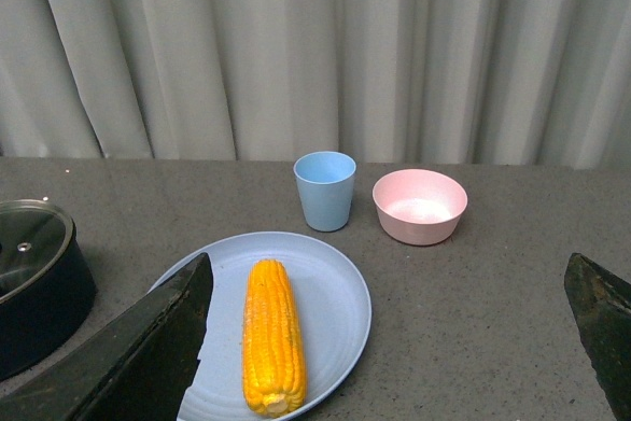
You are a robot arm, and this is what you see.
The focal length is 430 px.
Operator: From the tips of the fingers, how far forward along the approach axis is the corn?
Robot: 6.4 inches
Operator: What's the planar correction from the current tool axis to the corn?
Robot: left by 2.6 inches, then down by 9.1 inches
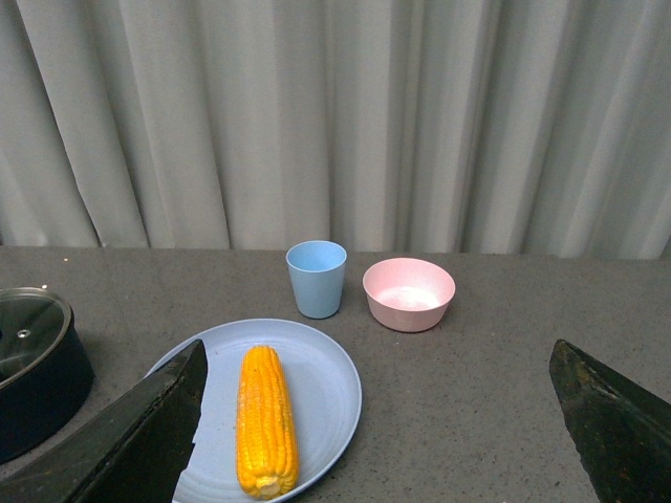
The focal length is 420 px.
Operator: From the tips of the fingers, how far forward along the approach axis is the corn?
Robot: 6.4 inches
Operator: What's the planar correction from the current tool axis to the corn?
Robot: left by 2.8 inches, then down by 9.1 inches
